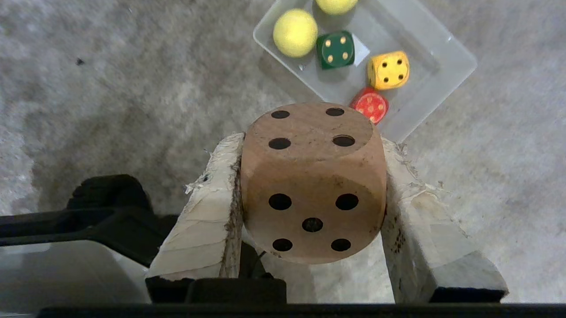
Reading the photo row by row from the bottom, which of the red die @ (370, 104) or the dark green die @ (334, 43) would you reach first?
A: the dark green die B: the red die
B
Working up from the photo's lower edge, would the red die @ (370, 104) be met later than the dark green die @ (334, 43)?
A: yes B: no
B
